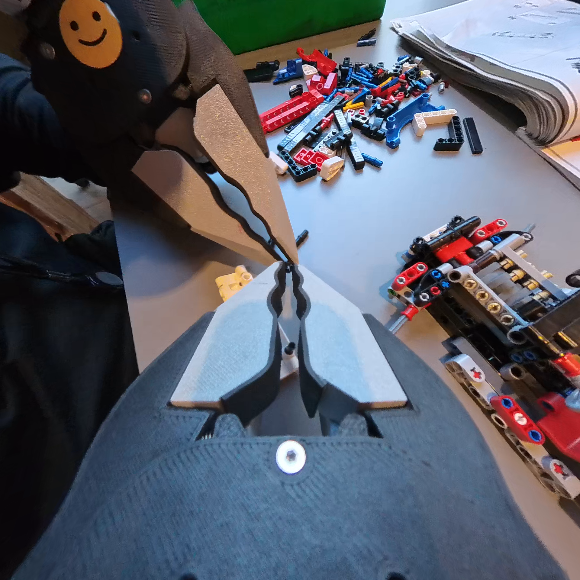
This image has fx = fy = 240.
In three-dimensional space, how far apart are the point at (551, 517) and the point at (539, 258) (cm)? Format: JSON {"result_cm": 15.4}
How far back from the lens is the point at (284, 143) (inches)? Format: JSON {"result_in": 9.7}
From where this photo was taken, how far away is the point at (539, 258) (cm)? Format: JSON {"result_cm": 17.5}
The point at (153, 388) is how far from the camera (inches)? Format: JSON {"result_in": 2.6}
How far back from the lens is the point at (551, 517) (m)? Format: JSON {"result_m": 0.120}
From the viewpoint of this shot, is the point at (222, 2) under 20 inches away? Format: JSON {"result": true}
